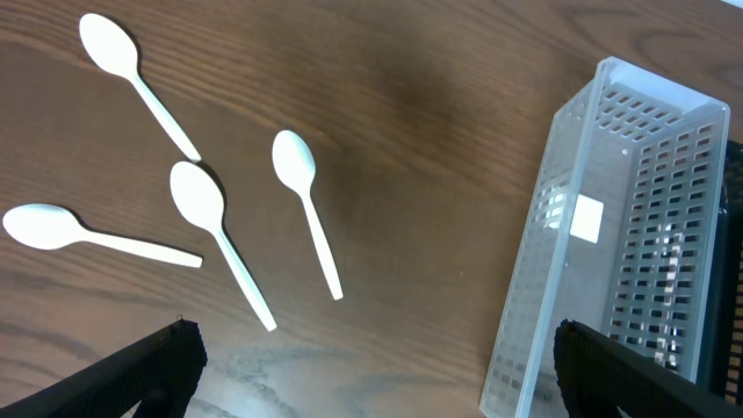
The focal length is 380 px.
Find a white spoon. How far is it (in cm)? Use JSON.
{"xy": [293, 158], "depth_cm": 35.9}
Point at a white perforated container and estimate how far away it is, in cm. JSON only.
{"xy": [612, 267], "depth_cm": 38.6}
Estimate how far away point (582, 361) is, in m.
0.082
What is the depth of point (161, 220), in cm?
33.6
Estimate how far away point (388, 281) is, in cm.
35.4
